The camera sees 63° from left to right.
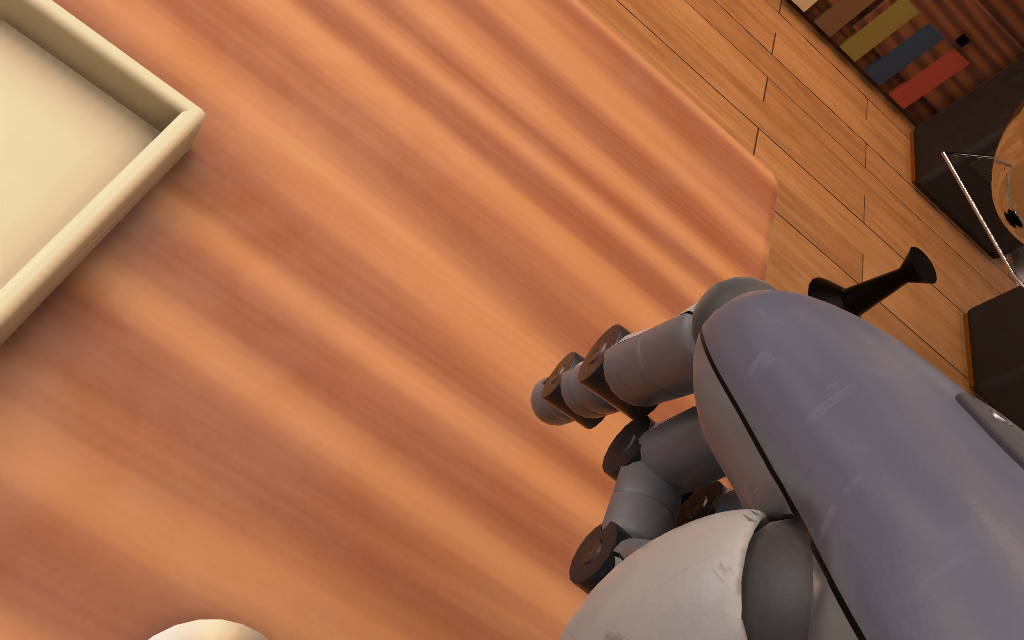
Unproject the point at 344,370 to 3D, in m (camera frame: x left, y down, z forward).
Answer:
(0.061, 0.018, 0.304)

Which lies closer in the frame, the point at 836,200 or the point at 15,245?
the point at 15,245

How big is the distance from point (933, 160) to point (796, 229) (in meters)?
0.904

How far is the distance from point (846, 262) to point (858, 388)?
2360 mm

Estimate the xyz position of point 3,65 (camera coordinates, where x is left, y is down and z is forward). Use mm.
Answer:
(168, -84, 275)

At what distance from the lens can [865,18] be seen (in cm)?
280.6

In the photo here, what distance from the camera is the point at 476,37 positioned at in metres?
0.438

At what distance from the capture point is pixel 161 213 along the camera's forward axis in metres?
0.290

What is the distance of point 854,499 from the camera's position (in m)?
0.089

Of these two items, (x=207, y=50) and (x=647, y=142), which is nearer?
(x=207, y=50)

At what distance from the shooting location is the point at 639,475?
0.176 m

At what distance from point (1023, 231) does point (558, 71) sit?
5.076 feet

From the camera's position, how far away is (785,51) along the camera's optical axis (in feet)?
8.818

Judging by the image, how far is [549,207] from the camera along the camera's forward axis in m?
0.411

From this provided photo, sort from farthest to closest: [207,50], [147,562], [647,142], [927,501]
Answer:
[647,142], [207,50], [147,562], [927,501]

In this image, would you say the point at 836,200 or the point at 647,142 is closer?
the point at 647,142

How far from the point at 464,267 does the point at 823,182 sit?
2295mm

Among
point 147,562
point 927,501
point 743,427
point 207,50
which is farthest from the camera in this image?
point 207,50

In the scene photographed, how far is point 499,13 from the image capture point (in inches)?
18.10

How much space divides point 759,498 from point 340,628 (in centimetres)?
19.5

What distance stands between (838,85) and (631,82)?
2.611 metres

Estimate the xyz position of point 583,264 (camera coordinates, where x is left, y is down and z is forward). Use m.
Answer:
(-0.035, -0.027, 0.407)

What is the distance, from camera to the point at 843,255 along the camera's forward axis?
7.534 feet
